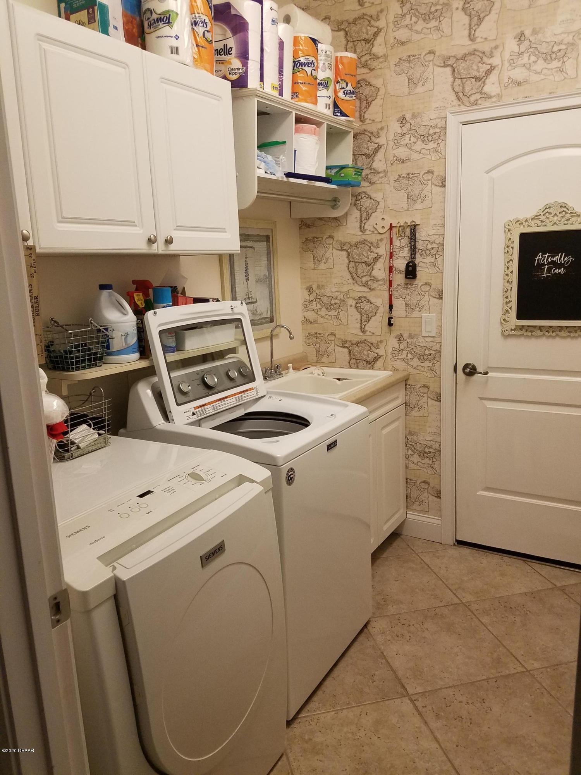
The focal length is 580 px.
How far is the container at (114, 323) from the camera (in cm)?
197.9
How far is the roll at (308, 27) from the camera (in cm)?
256.6
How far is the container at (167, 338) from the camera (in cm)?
213.6
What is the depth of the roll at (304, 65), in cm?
253.2
